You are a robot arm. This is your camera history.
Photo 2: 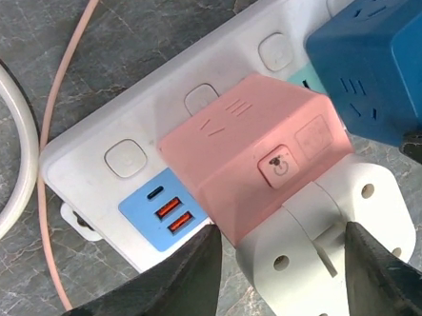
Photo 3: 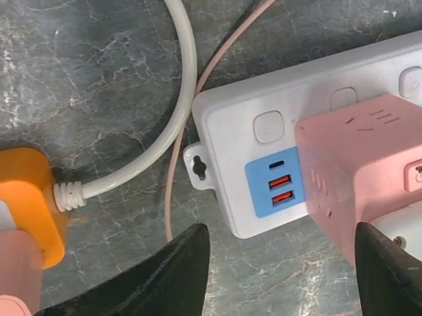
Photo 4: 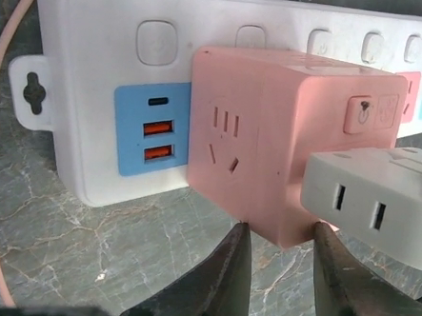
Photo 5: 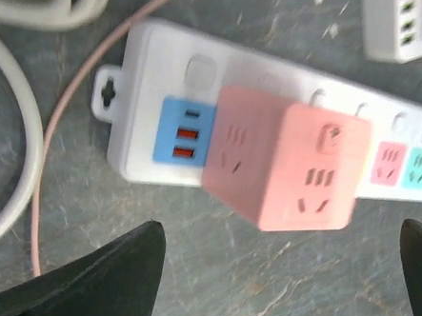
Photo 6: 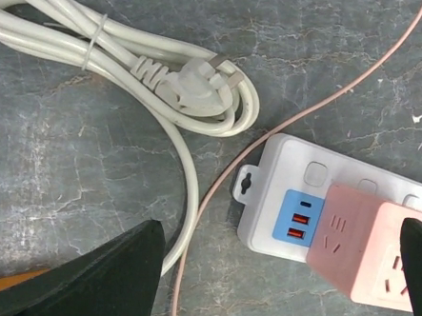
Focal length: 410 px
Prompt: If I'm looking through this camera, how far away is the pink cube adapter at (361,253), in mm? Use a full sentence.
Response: The scene depth at the pink cube adapter at (361,253) is 214 mm.

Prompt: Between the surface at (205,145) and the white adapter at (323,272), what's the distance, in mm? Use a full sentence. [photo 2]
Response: distance from the surface at (205,145) to the white adapter at (323,272) is roughly 64 mm

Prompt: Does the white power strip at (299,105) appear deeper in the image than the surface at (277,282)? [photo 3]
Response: No

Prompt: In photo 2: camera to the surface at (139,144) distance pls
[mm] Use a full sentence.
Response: The surface at (139,144) is at a depth of 187 mm.

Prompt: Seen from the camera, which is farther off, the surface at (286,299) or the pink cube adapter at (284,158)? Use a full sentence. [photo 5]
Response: Between the surface at (286,299) and the pink cube adapter at (284,158), the more distant from the lens is the surface at (286,299).

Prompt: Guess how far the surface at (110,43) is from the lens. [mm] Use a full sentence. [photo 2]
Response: The surface at (110,43) appears at a camera distance of 200 mm.

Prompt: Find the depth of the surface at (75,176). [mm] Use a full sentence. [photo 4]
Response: From the lens, the surface at (75,176) is about 156 mm away.

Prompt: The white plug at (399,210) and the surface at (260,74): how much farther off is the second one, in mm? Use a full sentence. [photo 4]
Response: The distance from the camera to the surface at (260,74) exceeds that to the white plug at (399,210) by 40 mm.

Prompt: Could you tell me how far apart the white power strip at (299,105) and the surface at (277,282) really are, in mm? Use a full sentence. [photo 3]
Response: The distance of the white power strip at (299,105) from the surface at (277,282) is about 149 mm.

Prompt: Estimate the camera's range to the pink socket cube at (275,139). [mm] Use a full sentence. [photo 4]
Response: The pink socket cube at (275,139) sits 126 mm from the camera.

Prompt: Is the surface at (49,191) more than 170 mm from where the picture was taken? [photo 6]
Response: Yes

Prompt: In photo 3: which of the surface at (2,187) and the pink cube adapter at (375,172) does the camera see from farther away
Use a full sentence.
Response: Out of the surface at (2,187) and the pink cube adapter at (375,172), the one further from the camera is the surface at (2,187).

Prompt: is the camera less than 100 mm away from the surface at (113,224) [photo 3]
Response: No

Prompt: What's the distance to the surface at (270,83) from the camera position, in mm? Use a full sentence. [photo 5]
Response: In camera coordinates, the surface at (270,83) has a depth of 235 mm.

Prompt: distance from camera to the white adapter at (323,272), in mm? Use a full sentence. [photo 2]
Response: Relative to the camera, the white adapter at (323,272) sits at a depth of 142 mm.

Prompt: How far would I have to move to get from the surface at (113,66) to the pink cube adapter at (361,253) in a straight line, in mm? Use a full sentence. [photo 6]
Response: The 3D distance between the surface at (113,66) and the pink cube adapter at (361,253) comes to 170 mm.

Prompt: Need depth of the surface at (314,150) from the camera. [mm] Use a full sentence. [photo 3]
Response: The range from the camera to the surface at (314,150) is 186 mm.

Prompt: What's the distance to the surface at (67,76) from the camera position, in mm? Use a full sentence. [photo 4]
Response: The camera is separated from the surface at (67,76) by 145 mm.

